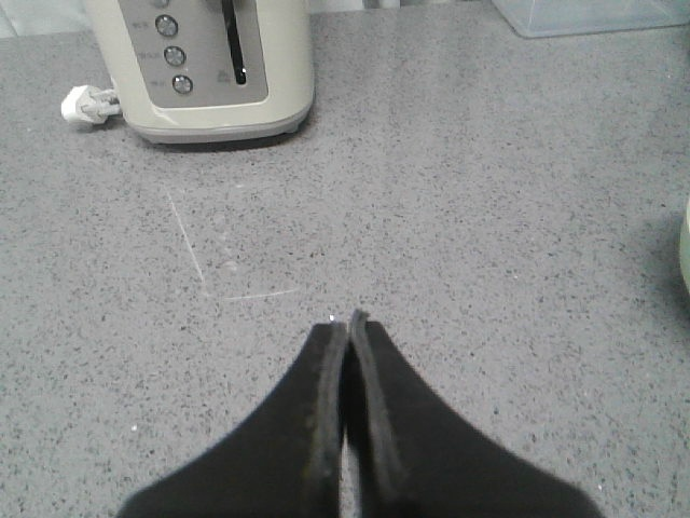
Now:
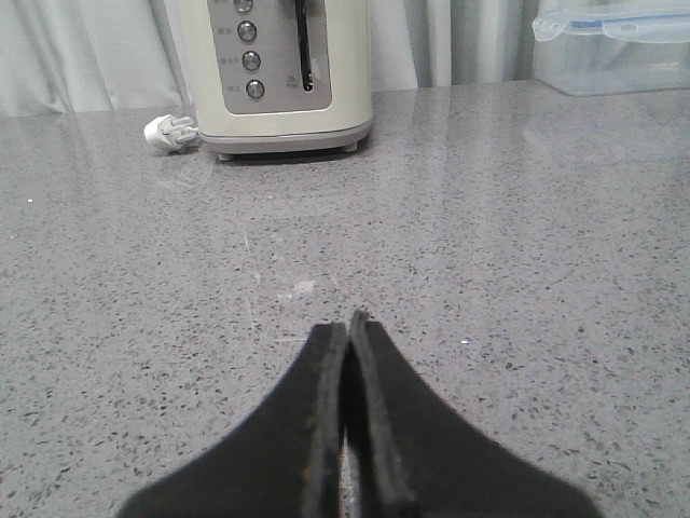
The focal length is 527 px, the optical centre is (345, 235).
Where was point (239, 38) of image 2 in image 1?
[159, 33]
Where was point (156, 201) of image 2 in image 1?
[88, 214]
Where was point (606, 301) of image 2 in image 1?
[521, 374]
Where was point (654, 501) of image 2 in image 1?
out of view
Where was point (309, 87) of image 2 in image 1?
[243, 81]
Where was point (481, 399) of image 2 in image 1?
hidden
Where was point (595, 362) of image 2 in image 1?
hidden
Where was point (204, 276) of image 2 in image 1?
[151, 340]
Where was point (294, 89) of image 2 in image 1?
[226, 83]
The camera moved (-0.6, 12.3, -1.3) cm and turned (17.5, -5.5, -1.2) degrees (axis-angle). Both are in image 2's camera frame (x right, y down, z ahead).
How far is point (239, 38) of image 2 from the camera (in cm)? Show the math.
Match in image 1: (159, 33)
Lens distortion: small
Corrected for the turn = (159, 33) rotated by (-17.5, 5.5, 1.2) degrees = (227, 203)
Shift in y = 203 - 38 = 165 px
Pixels from centre = 203 - 235 = -32 px
Depth = (focal length * move down - pixels from centre * move ahead) / shift = (527 * 12.3 - (-32) * (-1.3)) / 165 = (6482.1 - 41.6) / 165 = 6440.5 / 165 = 39.0 cm
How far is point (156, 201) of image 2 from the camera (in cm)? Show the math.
Match in image 1: (88, 214)
Lens distortion: small
Corrected for the turn = (88, 214) rotated by (-17.5, 5.5, 1.2) degrees = (140, 371)
Shift in y = 371 - 201 = 170 px
Pixels from centre = 371 - 235 = 136 px
Depth = (focal length * move down - pixels from centre * move ahead) / shift = (527 * 12.3 - 136 * (-1.3)) / 170 = (6482.1 - (-176.8)) / 170 = 6658.9 / 170 = 39.2 cm
